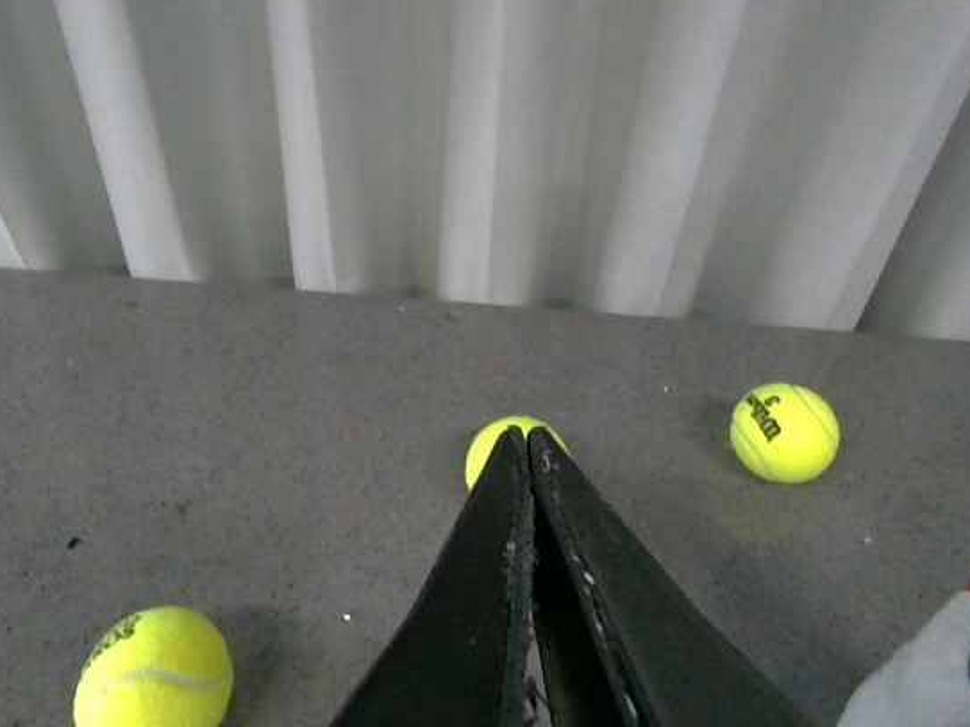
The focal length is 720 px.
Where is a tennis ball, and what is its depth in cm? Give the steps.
Location: (158, 672)
Edge pixels: (84, 666), (231, 666)
Size in the image = 231 - 84 = 147 px
Physical size ≈ 6.4 cm
Distance = focal length · physical size / size in the image = 720 · 6.4 / 147 = 31.3 cm
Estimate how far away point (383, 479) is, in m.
0.49
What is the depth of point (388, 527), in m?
0.46
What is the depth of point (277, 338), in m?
0.61
